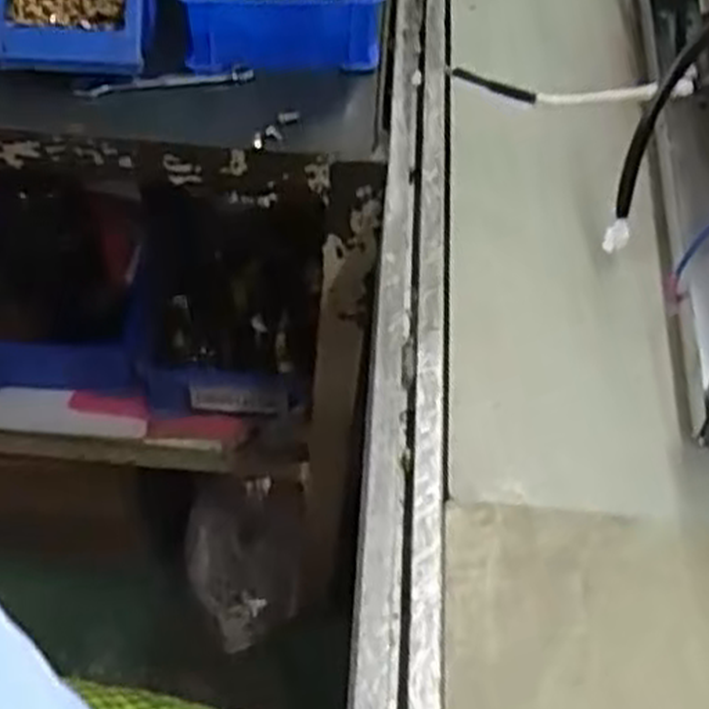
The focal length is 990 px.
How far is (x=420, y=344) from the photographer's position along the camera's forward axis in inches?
23.35

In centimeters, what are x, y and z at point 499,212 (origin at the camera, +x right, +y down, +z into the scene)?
(9.3, -9.2, 64.5)

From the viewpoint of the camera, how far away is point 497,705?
1.517 ft

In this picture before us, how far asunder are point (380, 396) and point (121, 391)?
535 mm

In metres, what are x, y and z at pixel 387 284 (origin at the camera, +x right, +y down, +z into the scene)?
(0.020, -0.044, 0.616)

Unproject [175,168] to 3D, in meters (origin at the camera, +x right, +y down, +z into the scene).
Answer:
(-0.123, -0.128, 0.666)

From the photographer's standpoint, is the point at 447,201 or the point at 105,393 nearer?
the point at 447,201

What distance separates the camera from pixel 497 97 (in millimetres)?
652

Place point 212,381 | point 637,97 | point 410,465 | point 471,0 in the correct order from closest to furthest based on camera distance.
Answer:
point 410,465, point 637,97, point 471,0, point 212,381

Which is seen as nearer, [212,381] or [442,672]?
[442,672]

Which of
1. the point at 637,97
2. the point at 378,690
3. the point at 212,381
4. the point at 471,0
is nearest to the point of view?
the point at 378,690

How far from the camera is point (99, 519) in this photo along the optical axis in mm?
1193

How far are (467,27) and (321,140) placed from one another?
229mm

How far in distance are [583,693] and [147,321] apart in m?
0.66

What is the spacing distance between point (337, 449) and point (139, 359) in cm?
22.3

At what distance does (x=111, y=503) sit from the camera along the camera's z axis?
46.71 inches

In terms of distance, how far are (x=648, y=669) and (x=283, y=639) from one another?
816mm

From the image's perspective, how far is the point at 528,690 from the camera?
466 mm

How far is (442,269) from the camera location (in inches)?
24.66

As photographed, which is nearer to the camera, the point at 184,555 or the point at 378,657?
the point at 378,657

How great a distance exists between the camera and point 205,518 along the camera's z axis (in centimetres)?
119.6

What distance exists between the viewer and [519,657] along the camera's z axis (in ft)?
1.56

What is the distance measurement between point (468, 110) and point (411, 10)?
6.46 inches
